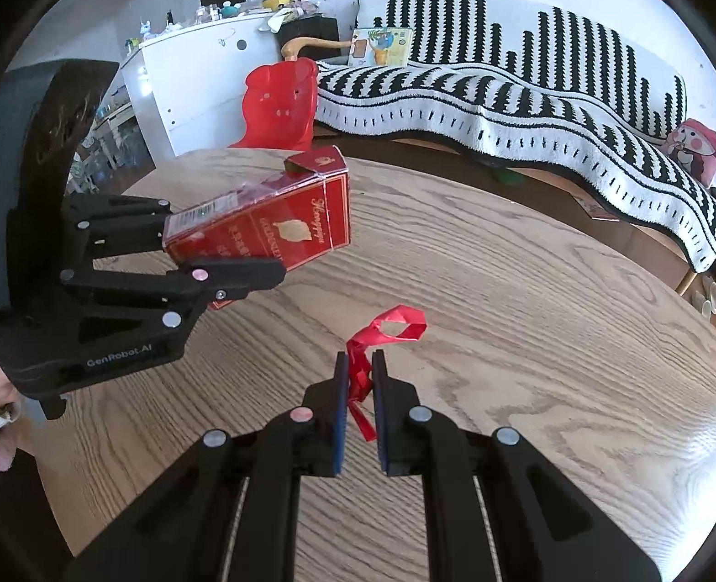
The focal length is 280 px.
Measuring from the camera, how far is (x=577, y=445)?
10.8cm

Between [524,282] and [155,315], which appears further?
[524,282]

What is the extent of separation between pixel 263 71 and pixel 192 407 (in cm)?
104.1

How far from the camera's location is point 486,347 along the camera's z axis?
159mm

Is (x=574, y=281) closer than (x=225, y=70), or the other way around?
(x=574, y=281)

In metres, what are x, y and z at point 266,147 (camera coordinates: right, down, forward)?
(-0.312, -0.491, 0.837)

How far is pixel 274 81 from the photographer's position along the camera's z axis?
73.1cm

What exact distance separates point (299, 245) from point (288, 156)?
0.288 meters

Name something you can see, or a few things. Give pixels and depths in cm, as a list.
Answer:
- red ribbon (386, 332): 13.7 cm
- wooden table (519, 314): 17.0 cm

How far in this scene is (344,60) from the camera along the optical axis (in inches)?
39.37

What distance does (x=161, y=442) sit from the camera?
131mm

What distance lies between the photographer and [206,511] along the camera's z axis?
0.040m

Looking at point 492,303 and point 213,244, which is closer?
point 213,244

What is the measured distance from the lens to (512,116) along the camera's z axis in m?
0.523

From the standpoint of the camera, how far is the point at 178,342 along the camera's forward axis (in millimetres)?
87

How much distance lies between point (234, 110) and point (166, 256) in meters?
1.304

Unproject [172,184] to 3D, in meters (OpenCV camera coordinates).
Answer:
(-0.313, -0.180, 0.373)

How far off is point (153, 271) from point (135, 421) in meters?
0.160
